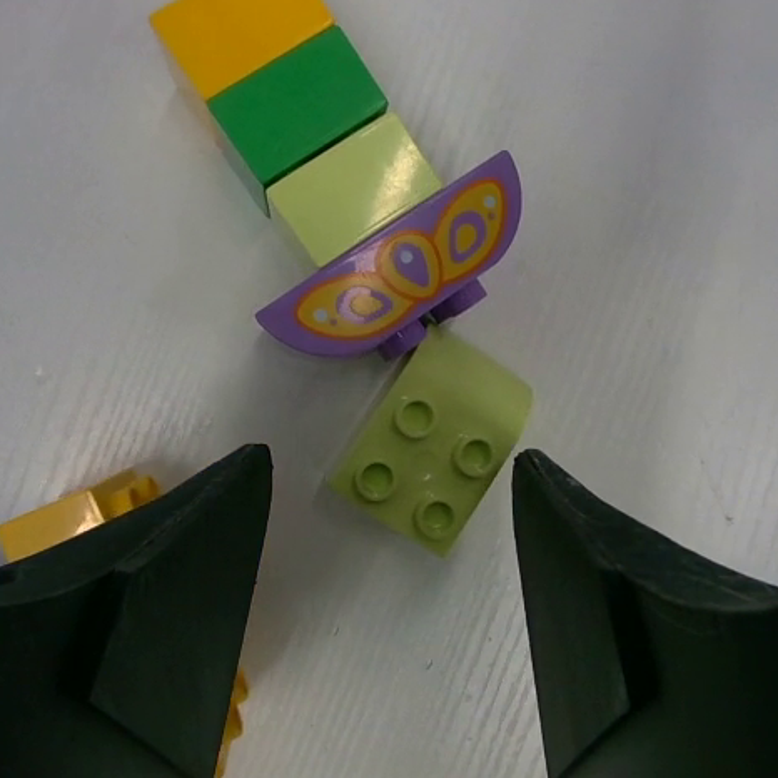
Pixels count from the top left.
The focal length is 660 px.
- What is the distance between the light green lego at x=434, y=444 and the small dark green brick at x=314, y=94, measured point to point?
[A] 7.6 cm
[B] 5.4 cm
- A
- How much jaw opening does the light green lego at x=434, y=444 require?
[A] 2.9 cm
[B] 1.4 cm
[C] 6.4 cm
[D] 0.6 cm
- A
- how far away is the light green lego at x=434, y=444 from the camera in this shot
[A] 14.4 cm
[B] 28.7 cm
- A
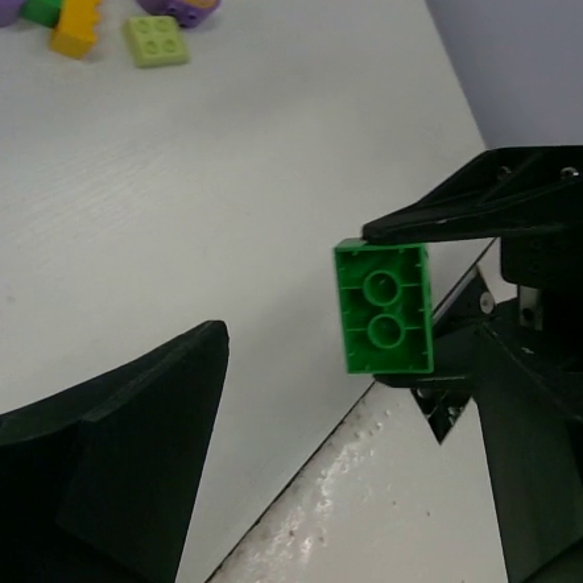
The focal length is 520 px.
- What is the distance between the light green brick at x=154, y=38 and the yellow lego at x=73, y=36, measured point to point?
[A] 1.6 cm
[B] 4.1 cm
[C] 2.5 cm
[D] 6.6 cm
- D
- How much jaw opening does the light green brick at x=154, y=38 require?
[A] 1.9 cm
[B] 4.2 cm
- B
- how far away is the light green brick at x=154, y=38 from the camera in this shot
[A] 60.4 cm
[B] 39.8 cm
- B
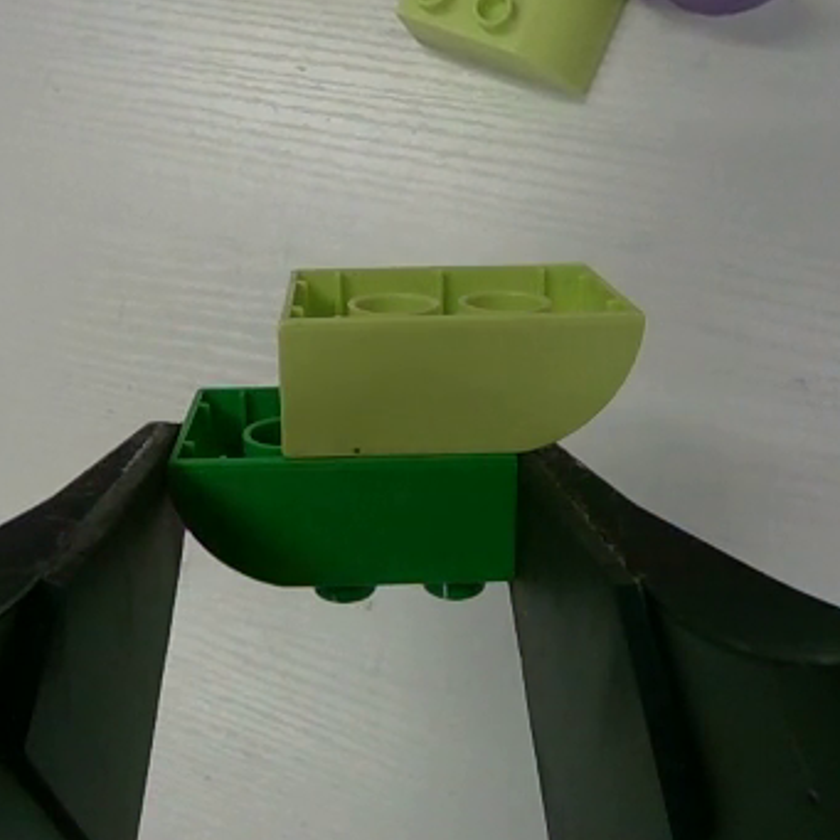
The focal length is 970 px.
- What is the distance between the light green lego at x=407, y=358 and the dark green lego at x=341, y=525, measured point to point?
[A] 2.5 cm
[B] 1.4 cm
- A
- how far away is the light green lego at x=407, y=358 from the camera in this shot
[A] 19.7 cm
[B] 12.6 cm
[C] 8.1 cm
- B
